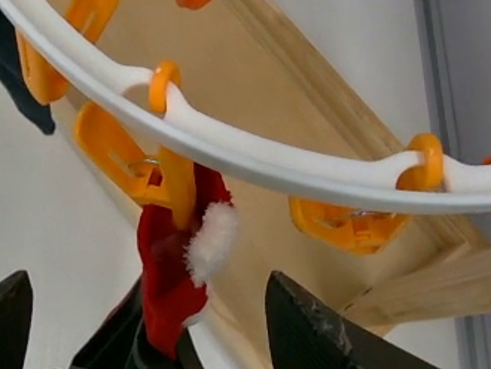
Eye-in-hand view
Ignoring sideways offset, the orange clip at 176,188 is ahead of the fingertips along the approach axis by 3 cm.
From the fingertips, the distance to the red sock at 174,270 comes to 4 cm.
